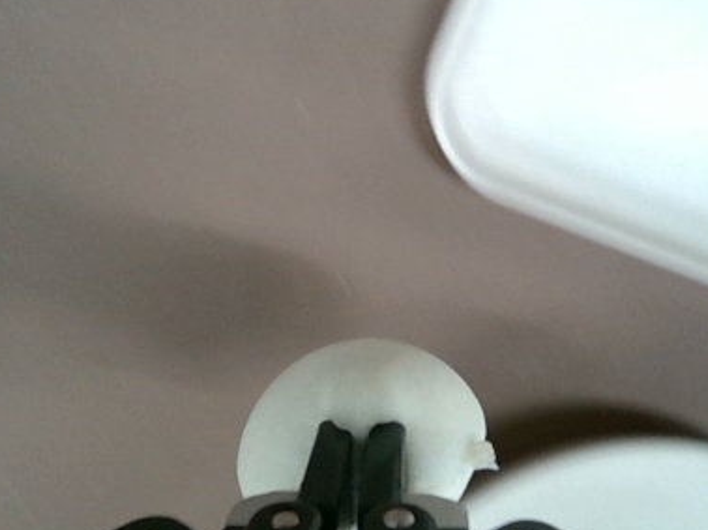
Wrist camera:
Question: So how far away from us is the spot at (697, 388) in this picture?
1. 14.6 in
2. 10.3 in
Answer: 2

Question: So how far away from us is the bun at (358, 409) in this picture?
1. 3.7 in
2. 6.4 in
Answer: 2

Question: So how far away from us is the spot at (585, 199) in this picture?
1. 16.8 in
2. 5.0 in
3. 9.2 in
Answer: 3

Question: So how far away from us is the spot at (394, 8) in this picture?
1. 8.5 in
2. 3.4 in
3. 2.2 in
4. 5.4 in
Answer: 1

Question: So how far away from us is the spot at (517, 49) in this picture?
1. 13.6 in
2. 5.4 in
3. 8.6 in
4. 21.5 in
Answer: 3

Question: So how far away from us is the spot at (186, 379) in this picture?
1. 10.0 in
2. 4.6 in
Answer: 1

